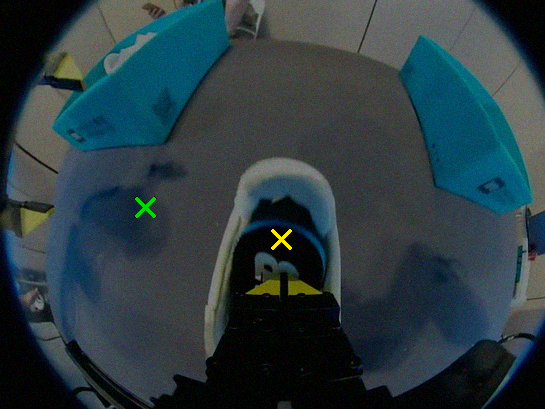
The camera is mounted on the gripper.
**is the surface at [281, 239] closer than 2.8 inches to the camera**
Nope

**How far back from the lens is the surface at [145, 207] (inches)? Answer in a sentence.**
The camera is separated from the surface at [145, 207] by 7.2 inches.

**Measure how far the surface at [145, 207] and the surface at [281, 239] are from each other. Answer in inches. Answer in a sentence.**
As the crow flies, the surface at [145, 207] to the surface at [281, 239] is 8.1 inches.

